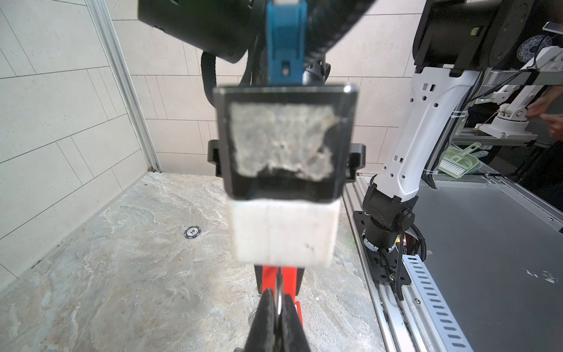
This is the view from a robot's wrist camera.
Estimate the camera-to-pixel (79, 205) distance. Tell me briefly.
In camera coordinates, pixel (79, 205) has a depth of 54.8 cm.
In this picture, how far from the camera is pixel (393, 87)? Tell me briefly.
Pixel (393, 87) has a depth from the camera of 58.6 cm.
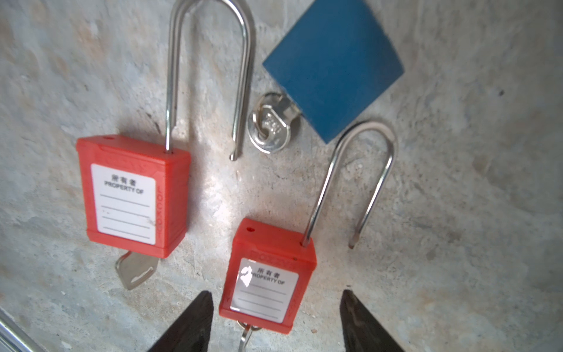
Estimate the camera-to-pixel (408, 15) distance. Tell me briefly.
In camera coordinates, pixel (408, 15) has a depth of 7.2 cm.
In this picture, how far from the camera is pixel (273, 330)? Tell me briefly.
Pixel (273, 330) has a depth from the camera of 9.9 cm.
